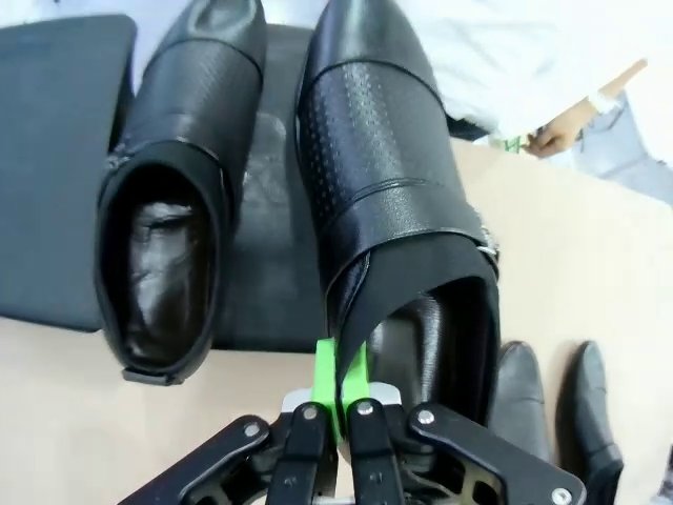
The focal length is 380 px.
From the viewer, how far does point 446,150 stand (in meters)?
0.151

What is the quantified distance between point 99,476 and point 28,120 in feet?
1.060

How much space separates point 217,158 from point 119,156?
0.051 m

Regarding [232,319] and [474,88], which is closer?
[232,319]

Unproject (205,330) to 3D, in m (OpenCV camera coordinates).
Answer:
(-0.065, 0.035, 0.176)

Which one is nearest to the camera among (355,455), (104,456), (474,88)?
(355,455)

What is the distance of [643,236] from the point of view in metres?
0.508

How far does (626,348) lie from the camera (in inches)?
18.21

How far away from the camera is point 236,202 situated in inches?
7.85

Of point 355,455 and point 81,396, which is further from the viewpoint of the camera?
point 81,396

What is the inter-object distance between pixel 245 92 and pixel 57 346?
11.25 inches

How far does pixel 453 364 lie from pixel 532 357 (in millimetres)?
296

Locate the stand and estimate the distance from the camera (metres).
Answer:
[268,300], 0.272 metres

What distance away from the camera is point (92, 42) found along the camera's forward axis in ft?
0.701

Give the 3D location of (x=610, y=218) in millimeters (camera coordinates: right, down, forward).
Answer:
(421, -64, 484)

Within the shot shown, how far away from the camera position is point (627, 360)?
18.15 inches

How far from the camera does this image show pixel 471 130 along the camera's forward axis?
1.536 feet

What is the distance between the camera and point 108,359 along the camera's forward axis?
0.295 metres
